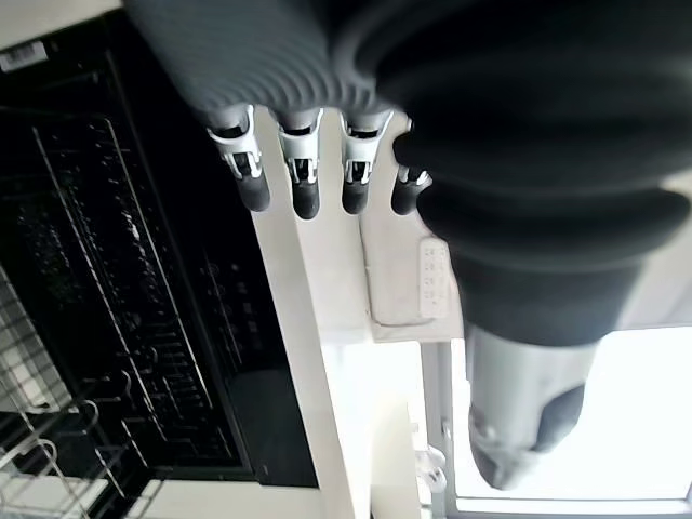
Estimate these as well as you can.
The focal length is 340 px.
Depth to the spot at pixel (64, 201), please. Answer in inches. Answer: 14.2
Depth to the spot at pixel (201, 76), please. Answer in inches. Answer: 2.8
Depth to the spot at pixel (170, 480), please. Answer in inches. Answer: 20.1
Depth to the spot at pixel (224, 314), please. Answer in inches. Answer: 14.9
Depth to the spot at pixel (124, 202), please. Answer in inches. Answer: 13.9
